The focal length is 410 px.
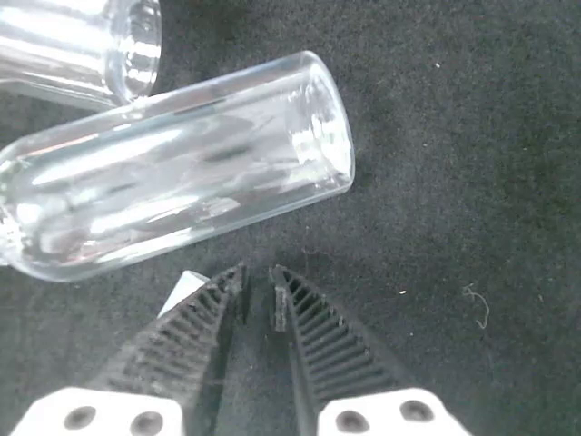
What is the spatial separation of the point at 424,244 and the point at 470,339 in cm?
3.6

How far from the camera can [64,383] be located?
132 mm

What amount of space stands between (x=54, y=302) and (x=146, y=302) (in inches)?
1.14

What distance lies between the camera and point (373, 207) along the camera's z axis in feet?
0.462

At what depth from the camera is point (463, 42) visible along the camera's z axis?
0.477 ft

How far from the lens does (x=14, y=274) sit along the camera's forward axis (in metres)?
0.133

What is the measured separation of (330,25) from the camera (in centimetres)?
14.3

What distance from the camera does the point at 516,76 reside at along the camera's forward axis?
0.479 feet

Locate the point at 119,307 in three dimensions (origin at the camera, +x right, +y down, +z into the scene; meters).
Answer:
(-0.054, 0.031, 0.134)

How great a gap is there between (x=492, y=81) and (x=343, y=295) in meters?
0.091

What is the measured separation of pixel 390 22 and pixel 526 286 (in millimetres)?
103

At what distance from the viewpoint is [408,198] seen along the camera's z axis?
142mm

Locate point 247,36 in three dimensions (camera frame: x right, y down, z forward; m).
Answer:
(-0.013, -0.060, 0.141)

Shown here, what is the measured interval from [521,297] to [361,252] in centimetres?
5.7

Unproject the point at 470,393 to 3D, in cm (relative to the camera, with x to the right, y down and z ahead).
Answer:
(6.3, 6.1, 14.0)

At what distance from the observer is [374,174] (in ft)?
0.464

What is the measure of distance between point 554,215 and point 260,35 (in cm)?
12.0

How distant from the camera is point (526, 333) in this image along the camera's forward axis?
0.463 feet
